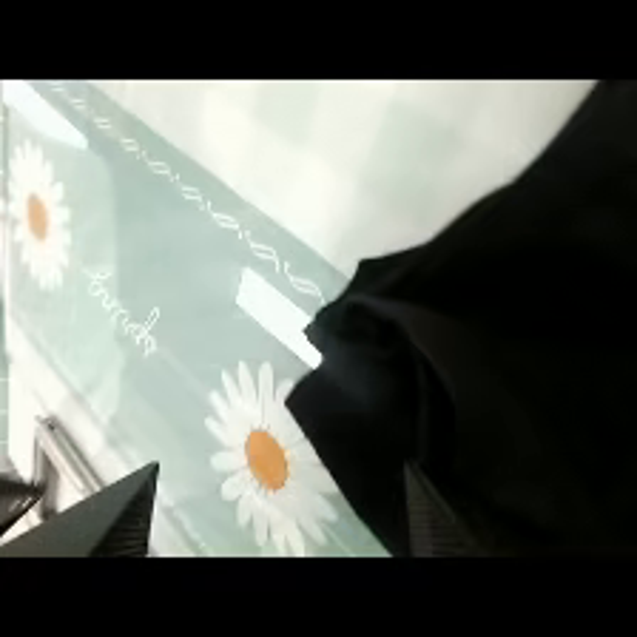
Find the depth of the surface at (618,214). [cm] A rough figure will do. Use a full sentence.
The depth of the surface at (618,214) is 20cm.

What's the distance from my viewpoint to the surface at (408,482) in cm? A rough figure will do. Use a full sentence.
The scene depth at the surface at (408,482) is 19cm.

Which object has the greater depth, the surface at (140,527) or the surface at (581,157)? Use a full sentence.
Of the surface at (140,527) and the surface at (581,157), the one with the larger depth is the surface at (581,157).

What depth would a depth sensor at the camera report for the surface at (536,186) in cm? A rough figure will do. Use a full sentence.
The surface at (536,186) is at a depth of 22cm.

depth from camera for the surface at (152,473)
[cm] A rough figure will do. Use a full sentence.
From the lens, the surface at (152,473) is about 18cm away.

